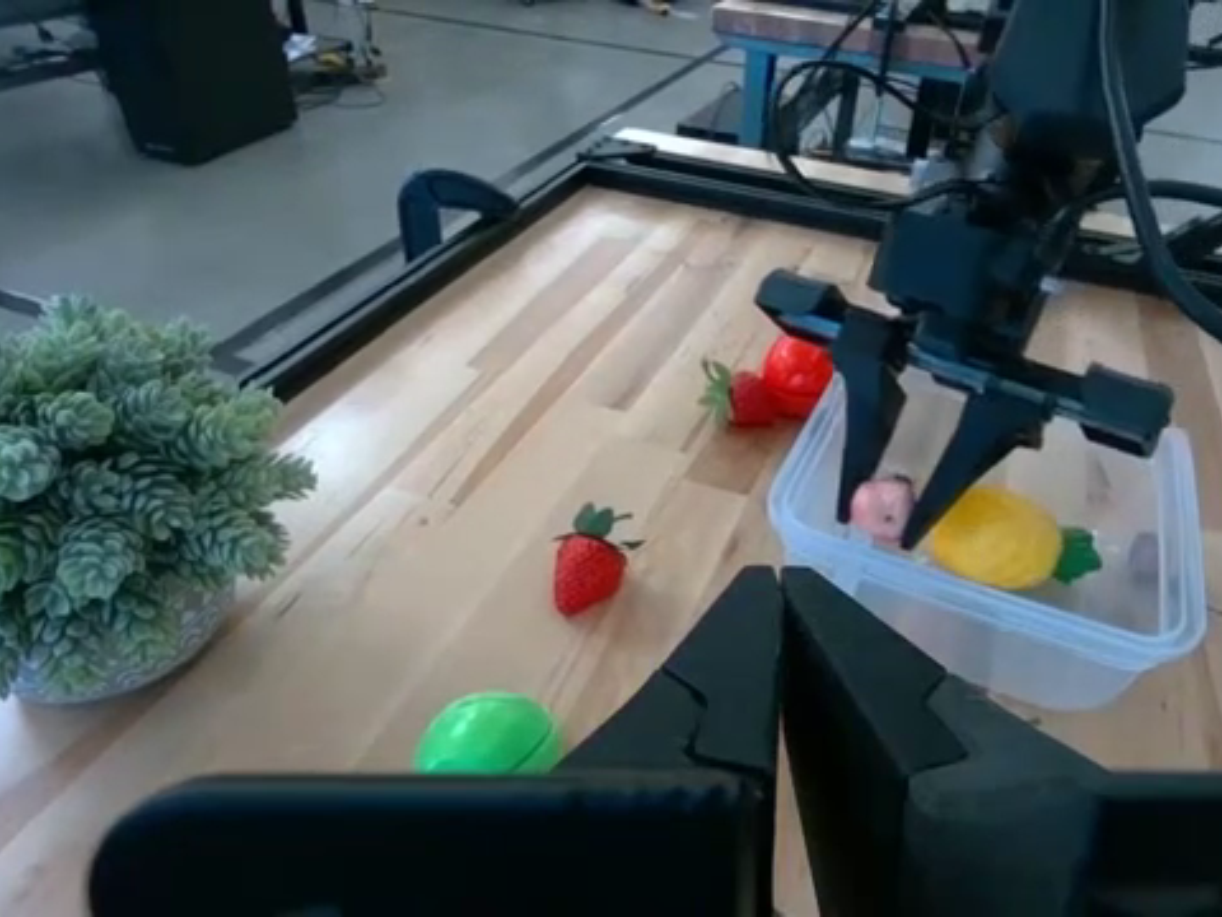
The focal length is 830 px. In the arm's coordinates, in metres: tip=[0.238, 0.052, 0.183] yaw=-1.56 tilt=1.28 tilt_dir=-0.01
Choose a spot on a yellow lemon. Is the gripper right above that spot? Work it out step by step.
Yellow lemon: pixel (996, 538)
Spot straight below the gripper: below the picture
Gap right in the picture ~ 0.121 m
Gap up in the picture ~ 0.193 m
Picture right, in the arm's axes = (cos(yaw), sin(yaw)) = (cos(-1.56), sin(-1.56)) = (0.011, -1.000)
Picture up, in the arm's axes = (-sin(yaw), cos(yaw)) = (1.000, 0.011)
Move = gap right * picture right + gap up * picture up = 0.121 * (0.011, -1.000) + 0.193 * (1.000, 0.011) = (0.194, -0.119) m
Target = tip + move = (0.238, 0.052) + (0.194, -0.119) = (0.432, -0.067) m
Length of the move = sqrt(0.194**2 + (-0.119)**2) = 0.228 m
Lined up (within 0.02 m)? 0.228 >= 0.02, so no
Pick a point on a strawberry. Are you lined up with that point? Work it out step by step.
Strawberry: pixel (591, 561)
Spot straight below the gripper: below the picture
Gap right in the picture ~ -0.055 m
Gap up in the picture ~ 0.192 m
Picture right, in the arm's axes = (cos(yaw), sin(yaw)) = (cos(-1.56), sin(-1.56)) = (0.011, -1.000)
Picture up, in the arm's axes = (-sin(yaw), cos(yaw)) = (1.000, 0.011)
Move = gap right * picture right + gap up * picture up = -0.055 * (0.011, -1.000) + 0.192 * (1.000, 0.011) = (0.191, 0.057) m
Target = tip + move = (0.238, 0.052) + (0.191, 0.057) = (0.429, 0.109) m
Length of the move = sqrt(0.191**2 + 0.057**2) = 0.199 m
Lined up (within 0.02 m)? 0.199 >= 0.02, so no
